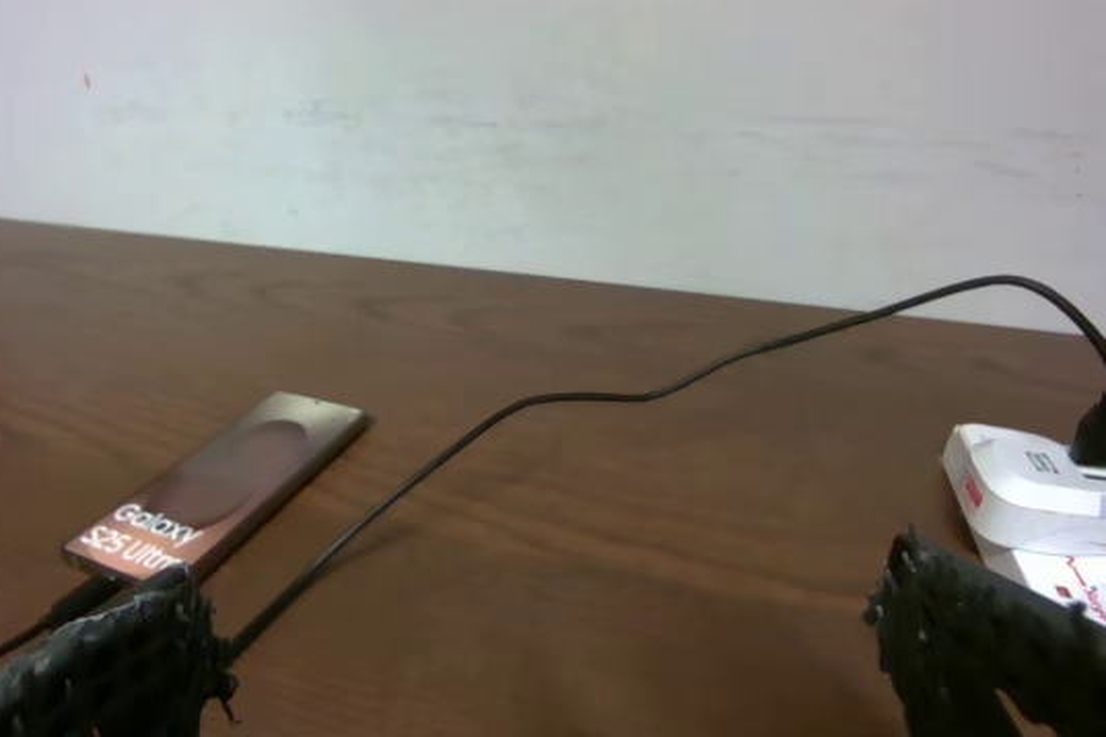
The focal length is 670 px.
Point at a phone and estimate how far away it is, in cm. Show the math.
Location: (202, 507)
Endpoints: (111, 578), (345, 406)
Size in pixels = √((345 − 111)² + (578 − 406)²) = 290 px
True size ≈ 15.7 cm
Depth = focal length × true size ÷ size in pixels = 670 × 15.7 ÷ 290 = 36.3 cm
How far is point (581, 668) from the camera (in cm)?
27.6
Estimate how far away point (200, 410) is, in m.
0.447
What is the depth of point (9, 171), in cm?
77.5
